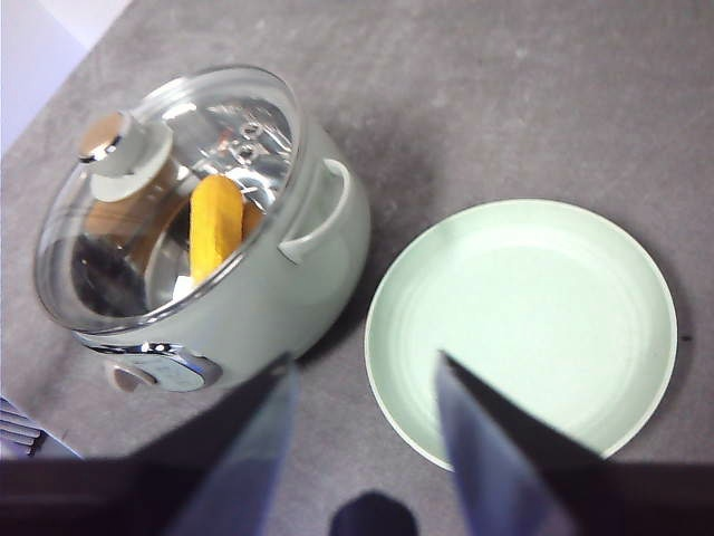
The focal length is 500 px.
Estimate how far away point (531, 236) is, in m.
0.376
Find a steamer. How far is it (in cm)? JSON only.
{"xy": [300, 279], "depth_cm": 34.8}
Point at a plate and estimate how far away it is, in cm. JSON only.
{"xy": [524, 325], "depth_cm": 35.2}
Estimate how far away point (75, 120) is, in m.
0.836
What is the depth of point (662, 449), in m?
0.289
